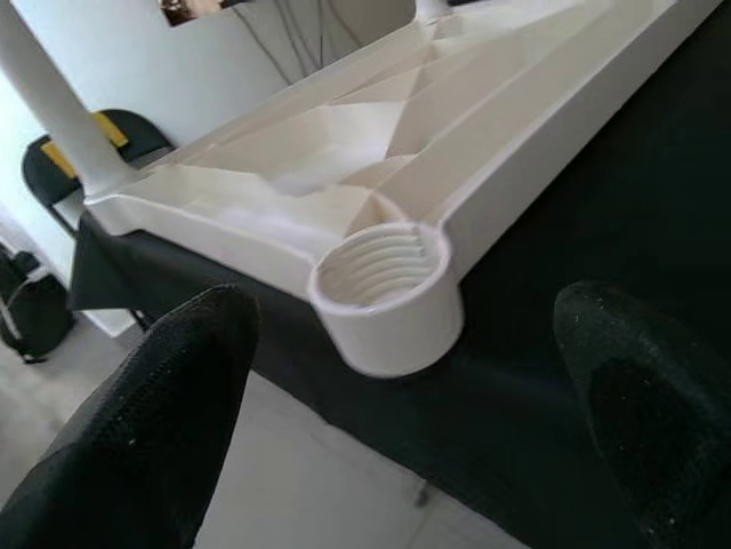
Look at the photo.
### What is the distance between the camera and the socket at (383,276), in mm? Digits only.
173

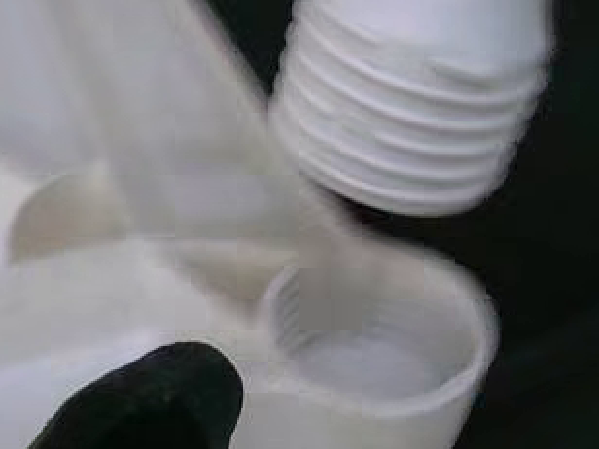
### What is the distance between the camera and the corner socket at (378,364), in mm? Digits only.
189

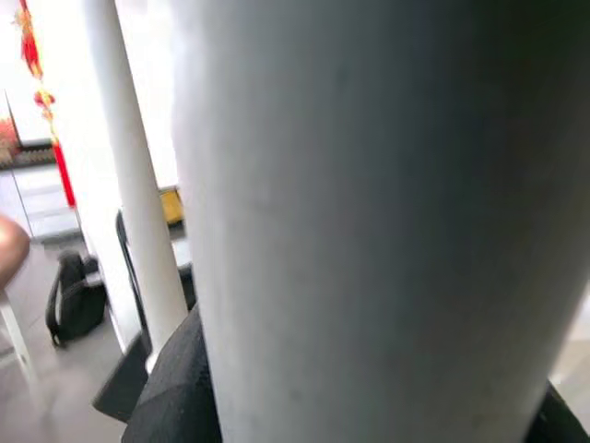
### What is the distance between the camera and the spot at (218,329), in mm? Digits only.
63

